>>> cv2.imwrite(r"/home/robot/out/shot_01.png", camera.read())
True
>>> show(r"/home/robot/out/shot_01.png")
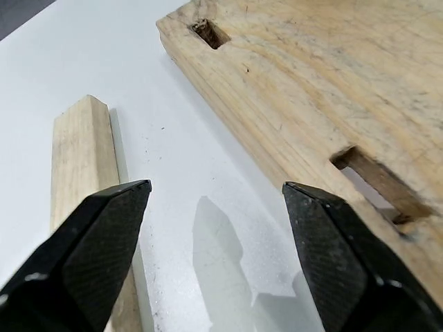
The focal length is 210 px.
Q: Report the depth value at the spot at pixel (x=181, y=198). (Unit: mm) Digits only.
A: 137
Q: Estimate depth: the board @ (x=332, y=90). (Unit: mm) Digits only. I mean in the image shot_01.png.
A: 119
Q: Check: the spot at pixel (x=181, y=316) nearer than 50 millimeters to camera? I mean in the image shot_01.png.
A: no
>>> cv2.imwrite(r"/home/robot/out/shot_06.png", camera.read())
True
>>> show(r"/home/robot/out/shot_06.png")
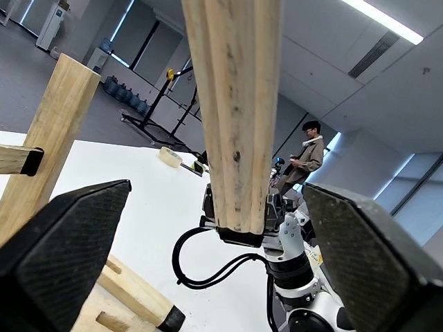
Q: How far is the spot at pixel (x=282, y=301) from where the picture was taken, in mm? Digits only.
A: 337
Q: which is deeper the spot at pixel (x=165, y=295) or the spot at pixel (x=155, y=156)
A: spot at pixel (x=155, y=156)
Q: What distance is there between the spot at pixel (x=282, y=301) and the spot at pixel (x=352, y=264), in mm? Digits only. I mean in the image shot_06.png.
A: 331
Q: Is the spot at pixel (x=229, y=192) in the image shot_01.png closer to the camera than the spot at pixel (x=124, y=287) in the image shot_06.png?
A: yes
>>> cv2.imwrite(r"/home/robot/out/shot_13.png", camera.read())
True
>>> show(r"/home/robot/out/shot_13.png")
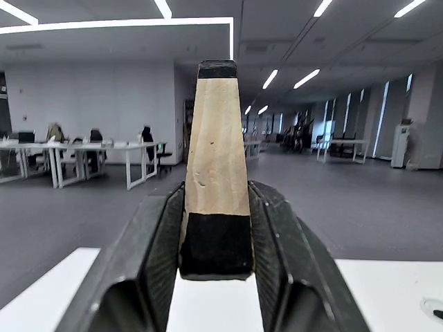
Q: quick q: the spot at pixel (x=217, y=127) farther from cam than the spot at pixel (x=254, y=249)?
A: yes
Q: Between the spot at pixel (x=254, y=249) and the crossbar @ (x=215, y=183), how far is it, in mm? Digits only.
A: 32
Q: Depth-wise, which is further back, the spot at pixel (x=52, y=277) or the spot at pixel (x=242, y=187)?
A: spot at pixel (x=52, y=277)
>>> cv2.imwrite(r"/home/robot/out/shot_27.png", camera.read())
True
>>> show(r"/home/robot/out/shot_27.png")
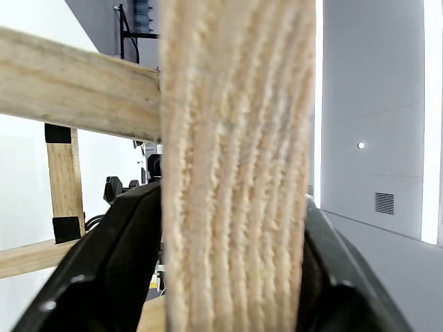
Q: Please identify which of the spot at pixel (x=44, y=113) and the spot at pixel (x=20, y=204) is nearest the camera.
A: spot at pixel (x=44, y=113)
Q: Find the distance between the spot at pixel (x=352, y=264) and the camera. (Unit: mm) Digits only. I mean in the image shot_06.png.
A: 62
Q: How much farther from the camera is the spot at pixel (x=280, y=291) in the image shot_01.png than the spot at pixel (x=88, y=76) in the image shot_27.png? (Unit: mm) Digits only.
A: 26
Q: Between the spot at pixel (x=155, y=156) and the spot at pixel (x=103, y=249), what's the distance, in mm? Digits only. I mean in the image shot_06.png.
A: 909
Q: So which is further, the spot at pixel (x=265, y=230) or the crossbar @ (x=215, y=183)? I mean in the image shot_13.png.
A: crossbar @ (x=215, y=183)
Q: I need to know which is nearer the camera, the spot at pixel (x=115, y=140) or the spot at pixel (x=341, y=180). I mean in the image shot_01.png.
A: spot at pixel (x=341, y=180)
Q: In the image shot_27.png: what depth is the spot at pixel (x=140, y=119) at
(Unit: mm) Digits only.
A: 90
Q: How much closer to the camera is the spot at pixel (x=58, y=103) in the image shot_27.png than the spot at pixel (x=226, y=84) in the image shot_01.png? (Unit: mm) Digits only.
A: 59
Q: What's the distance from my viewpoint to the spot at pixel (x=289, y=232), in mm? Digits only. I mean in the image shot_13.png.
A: 64
